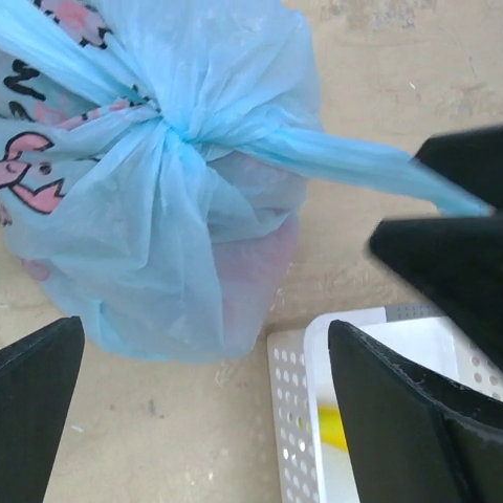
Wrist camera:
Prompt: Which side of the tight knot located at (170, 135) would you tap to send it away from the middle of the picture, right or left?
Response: right

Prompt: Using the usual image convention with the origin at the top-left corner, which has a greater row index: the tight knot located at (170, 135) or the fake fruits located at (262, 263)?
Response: the fake fruits

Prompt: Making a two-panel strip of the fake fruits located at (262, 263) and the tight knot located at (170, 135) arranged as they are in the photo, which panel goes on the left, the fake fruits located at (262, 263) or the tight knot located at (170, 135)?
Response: the tight knot

